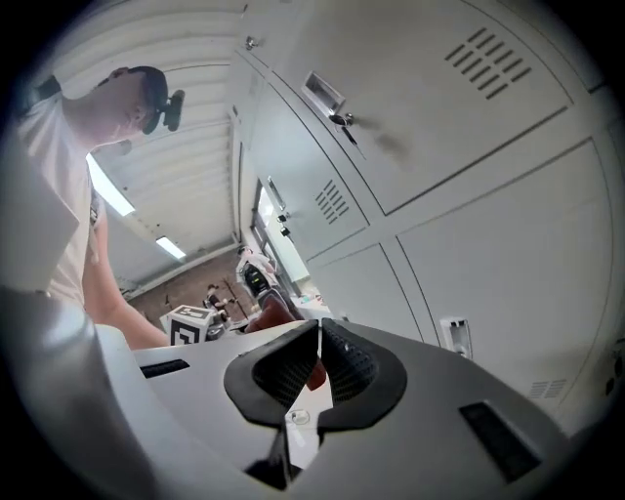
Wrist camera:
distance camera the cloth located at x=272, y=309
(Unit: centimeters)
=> roughly 21.6 centimeters
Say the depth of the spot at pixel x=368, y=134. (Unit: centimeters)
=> roughly 14.4 centimeters
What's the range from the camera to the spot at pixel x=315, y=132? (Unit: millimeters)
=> roughly 200 millimeters
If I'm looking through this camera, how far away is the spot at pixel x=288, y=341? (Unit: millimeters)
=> roughly 72 millimeters
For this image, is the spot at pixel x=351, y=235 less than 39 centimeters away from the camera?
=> yes
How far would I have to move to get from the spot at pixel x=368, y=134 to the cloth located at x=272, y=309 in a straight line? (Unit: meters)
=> roughly 0.274 meters
